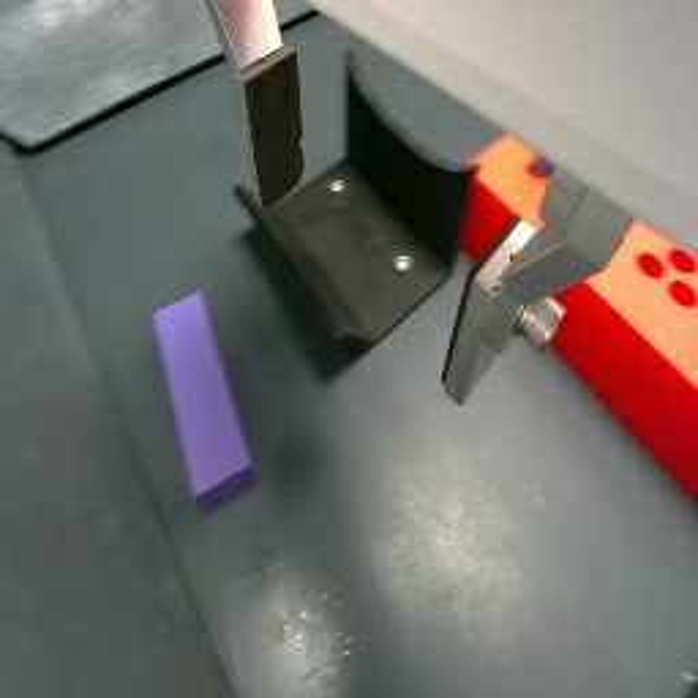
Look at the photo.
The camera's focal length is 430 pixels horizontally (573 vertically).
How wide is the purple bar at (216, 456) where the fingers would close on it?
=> Approx. 3.2 cm
